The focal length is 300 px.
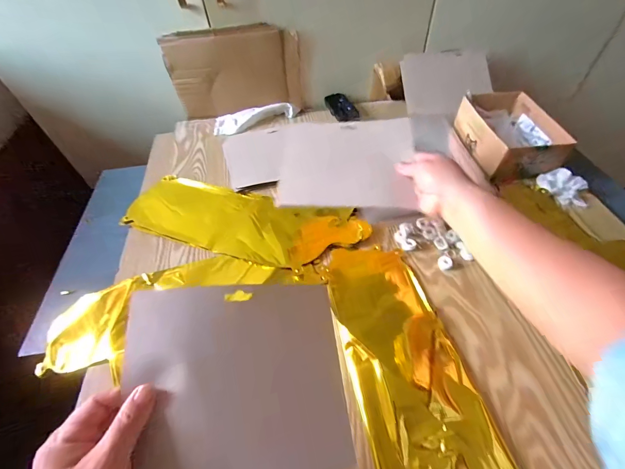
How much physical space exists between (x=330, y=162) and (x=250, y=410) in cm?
34.1

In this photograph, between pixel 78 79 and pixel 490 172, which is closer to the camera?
pixel 490 172

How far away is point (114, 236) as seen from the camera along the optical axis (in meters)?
0.649

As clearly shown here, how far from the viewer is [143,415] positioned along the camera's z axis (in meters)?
0.237

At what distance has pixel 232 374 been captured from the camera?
33.4cm

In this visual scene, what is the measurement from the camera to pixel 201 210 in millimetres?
542

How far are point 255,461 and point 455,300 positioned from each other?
31.2 centimetres

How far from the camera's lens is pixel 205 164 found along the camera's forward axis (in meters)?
0.633

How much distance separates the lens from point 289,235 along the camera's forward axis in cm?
49.2

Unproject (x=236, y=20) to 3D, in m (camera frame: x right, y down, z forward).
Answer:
(-0.149, -0.420, 0.595)

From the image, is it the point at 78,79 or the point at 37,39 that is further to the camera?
the point at 78,79

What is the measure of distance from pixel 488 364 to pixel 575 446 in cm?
10.0

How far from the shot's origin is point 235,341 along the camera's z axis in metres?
0.349

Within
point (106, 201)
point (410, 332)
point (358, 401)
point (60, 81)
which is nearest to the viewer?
point (358, 401)

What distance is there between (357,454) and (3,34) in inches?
39.60

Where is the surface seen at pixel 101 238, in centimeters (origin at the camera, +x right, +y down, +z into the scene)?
(-43.7, 0.8, 62.9)

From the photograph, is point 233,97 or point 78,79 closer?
point 233,97

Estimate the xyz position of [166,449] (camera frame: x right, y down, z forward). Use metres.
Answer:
(-0.122, 0.179, 0.253)

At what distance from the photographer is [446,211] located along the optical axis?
358mm

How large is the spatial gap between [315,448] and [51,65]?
3.243 feet

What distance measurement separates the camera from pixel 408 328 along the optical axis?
0.390m

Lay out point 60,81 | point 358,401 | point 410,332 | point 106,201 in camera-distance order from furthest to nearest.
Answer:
point 60,81, point 106,201, point 410,332, point 358,401

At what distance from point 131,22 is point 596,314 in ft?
3.573
